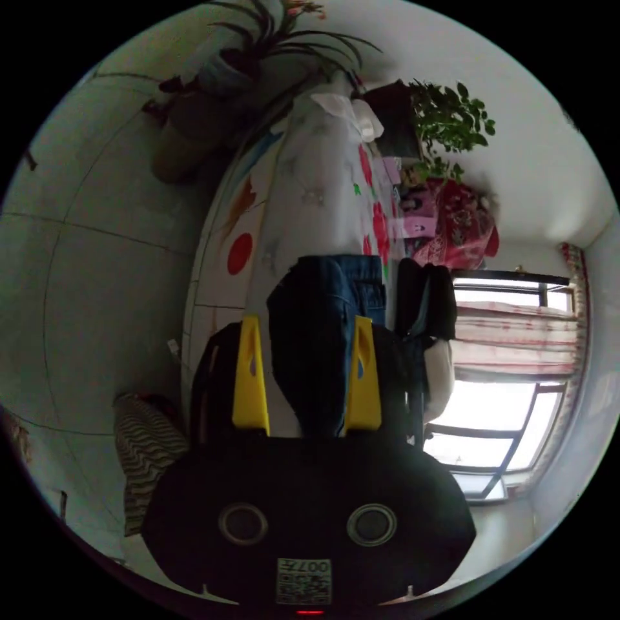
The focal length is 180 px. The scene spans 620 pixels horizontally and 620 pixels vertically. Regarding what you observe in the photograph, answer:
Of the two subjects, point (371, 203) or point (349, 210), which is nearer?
point (349, 210)

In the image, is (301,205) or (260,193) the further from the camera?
(260,193)

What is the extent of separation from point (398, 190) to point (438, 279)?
1.808 ft

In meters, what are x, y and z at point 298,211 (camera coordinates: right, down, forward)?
(-0.022, -0.153, 0.241)

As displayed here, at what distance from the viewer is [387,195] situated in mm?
618

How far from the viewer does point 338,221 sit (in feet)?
0.817

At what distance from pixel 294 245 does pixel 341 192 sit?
5.10 inches

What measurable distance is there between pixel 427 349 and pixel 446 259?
36.15 inches

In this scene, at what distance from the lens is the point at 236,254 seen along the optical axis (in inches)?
13.56

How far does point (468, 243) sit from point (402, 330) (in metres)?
0.863

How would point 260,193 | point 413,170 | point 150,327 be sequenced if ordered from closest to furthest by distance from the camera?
1. point 260,193
2. point 150,327
3. point 413,170

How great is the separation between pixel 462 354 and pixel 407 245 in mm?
1412

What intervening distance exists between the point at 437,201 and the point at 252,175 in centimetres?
120.7

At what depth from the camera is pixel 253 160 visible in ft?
1.325

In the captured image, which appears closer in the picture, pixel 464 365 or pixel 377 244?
pixel 377 244

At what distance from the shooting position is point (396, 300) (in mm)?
781

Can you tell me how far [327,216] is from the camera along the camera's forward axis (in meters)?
0.238

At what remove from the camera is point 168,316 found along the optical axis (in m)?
0.667

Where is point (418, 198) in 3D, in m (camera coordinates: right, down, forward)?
(0.629, -0.699, 0.839)

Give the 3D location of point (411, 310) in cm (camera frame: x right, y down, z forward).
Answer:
(45.6, -2.4, 76.9)

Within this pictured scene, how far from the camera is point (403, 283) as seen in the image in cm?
79.3

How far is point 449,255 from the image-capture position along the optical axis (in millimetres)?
1076

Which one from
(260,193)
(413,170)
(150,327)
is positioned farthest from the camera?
(413,170)
